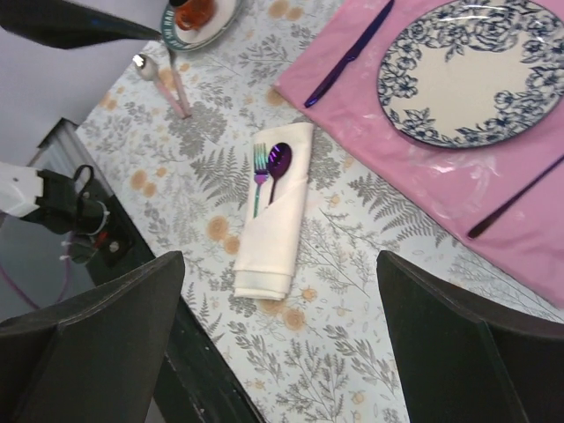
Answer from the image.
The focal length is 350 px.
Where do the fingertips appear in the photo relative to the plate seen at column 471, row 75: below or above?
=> In the photo, the fingertips are below the plate seen at column 471, row 75.
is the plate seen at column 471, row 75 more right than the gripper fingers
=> Yes.
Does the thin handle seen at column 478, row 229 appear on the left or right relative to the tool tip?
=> Looks like right.
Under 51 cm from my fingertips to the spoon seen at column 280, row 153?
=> Yes.
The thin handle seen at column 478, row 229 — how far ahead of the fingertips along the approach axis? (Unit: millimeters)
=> The thin handle seen at column 478, row 229 is 162 mm ahead.
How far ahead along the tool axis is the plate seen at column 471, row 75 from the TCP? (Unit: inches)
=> About 13.3 in along the axis.
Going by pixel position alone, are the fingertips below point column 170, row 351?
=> No.
